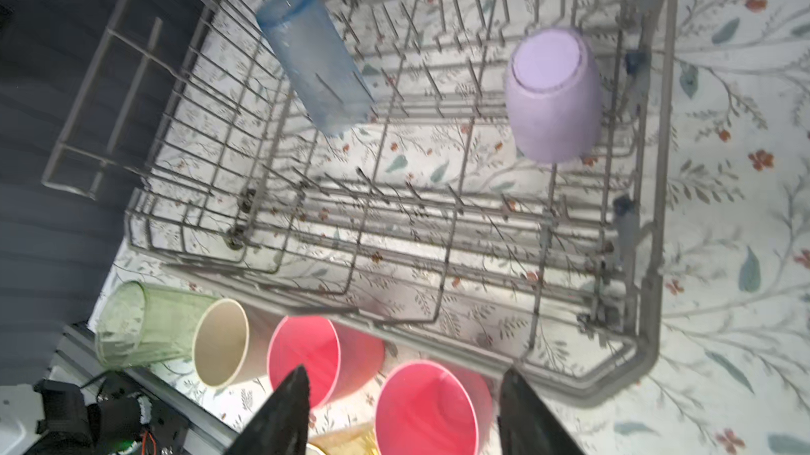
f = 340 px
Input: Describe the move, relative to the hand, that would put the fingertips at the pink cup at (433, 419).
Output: 24 mm right, 230 mm down and 135 mm forward
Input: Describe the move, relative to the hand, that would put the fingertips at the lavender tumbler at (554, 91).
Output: 97 mm right, 45 mm up and 170 mm forward
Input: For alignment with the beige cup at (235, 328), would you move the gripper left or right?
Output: Left
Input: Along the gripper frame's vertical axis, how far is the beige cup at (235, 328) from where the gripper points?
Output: 206 mm down
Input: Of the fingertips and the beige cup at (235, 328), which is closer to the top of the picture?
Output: The beige cup at (235, 328)
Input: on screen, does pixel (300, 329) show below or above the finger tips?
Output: Above
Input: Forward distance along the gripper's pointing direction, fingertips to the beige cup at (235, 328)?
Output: About 214 mm
